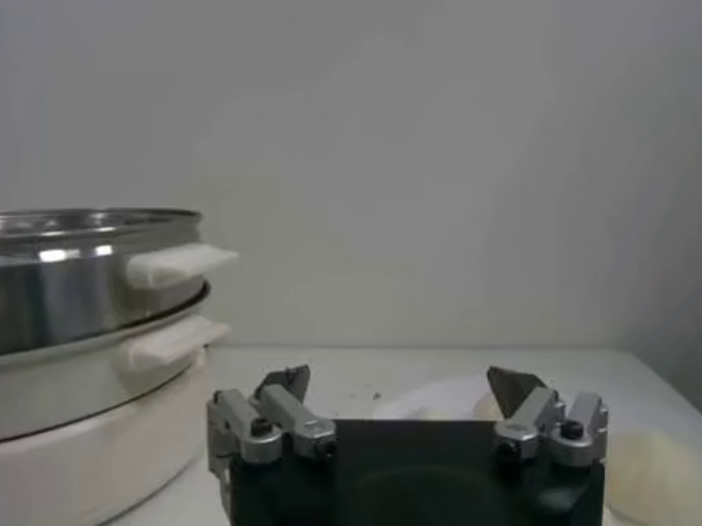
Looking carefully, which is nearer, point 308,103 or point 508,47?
point 508,47

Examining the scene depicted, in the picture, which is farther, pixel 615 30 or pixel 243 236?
pixel 243 236

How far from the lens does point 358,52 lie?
62.1cm

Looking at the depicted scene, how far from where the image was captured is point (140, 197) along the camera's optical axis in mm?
722

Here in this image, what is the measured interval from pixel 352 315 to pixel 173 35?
1.538 ft

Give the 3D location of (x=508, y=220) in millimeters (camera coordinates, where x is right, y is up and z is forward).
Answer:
(211, 57, 616)

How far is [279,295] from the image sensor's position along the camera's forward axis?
0.703 metres

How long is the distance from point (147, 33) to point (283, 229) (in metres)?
0.335

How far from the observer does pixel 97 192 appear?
0.735m

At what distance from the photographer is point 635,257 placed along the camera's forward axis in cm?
59.4

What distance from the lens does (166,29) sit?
0.670 meters

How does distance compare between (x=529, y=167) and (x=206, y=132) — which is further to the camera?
(x=206, y=132)

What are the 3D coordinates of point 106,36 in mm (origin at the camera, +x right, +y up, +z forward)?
(-350, 325, 689)

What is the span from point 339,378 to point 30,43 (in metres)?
0.664

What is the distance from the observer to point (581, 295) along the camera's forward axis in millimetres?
616

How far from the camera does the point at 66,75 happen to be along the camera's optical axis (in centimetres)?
71.1

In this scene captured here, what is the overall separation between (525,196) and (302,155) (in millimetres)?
310

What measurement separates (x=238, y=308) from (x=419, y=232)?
0.972 ft

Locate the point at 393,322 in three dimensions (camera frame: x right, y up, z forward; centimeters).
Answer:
(6.3, -8.5, 67.3)

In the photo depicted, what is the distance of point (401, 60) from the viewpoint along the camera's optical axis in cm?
61.0

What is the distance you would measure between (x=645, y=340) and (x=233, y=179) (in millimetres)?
619
